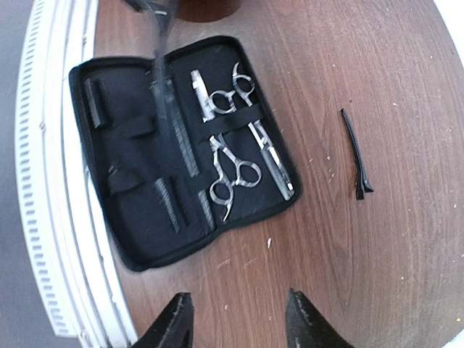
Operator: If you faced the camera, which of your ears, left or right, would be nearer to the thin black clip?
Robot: Left.
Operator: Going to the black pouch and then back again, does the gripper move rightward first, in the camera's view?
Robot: No.
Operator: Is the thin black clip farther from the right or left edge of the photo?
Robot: Left.
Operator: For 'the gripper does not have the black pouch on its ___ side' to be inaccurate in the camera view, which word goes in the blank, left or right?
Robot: Left.
